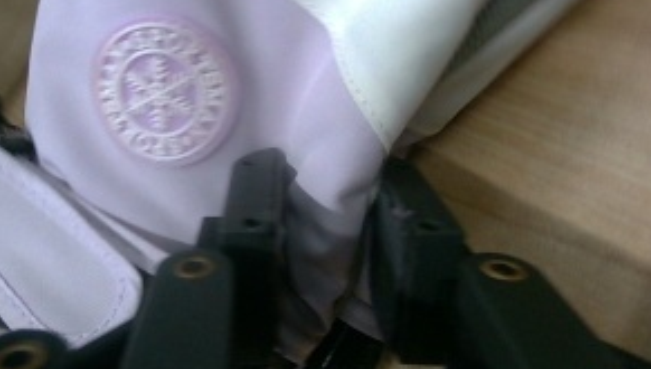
Prompt: Compared with point (513, 171), is point (25, 224) farther from the camera? Return JSON.
Response: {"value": false}

Prompt: the depth at point (616, 95)? I need it in mm. Return JSON.
Response: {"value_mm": 109}

Prompt: More than 200 millimeters between the camera and point (629, 12)? Return JSON.
Response: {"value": false}

